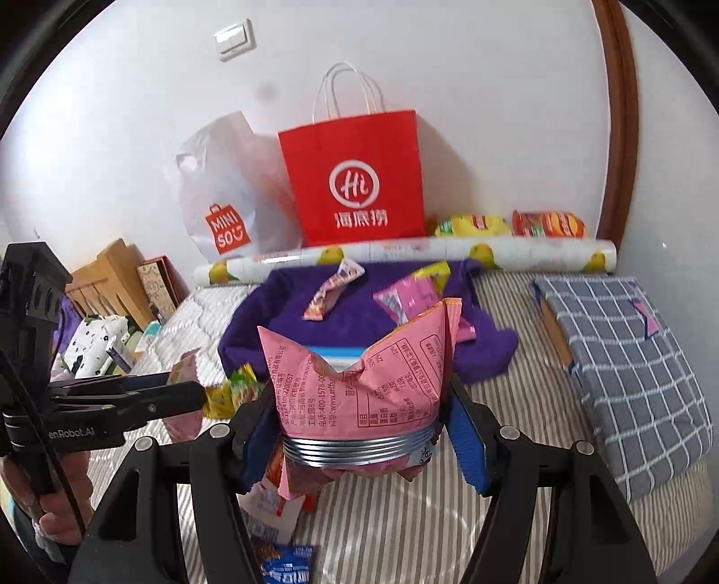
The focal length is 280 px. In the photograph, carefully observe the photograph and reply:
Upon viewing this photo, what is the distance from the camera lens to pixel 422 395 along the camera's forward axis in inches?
3.65

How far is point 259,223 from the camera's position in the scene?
0.473 meters

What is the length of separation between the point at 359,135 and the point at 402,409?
1.366ft

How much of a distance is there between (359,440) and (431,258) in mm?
384

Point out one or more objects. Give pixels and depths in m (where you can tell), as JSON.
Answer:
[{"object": "red paper bag", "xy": [354, 179], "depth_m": 0.424}, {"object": "white plastic bag", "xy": [224, 197], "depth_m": 0.433}, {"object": "rolled lemon-print sheet", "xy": [404, 256], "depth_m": 0.438}, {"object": "bigger crumpled pink snack bag", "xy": [364, 386], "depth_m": 0.092}, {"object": "grey checked cloth", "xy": [629, 359]}]

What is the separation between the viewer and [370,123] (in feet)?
1.180

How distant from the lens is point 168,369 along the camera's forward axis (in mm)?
365

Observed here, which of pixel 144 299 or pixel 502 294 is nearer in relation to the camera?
pixel 502 294

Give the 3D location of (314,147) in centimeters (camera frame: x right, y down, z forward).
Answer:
(-8.3, -25.9, 39.5)

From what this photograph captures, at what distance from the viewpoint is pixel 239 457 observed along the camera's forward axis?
64 mm

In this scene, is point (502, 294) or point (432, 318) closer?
point (432, 318)

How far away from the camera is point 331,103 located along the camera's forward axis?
424mm

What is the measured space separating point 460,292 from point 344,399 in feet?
1.076

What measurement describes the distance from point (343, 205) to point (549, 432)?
45.2cm

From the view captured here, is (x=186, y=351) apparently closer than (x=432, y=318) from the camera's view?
No

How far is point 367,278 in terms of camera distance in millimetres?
452

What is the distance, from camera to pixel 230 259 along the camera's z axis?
513 mm

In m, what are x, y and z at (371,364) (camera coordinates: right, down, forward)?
(0.002, 0.021, 0.098)
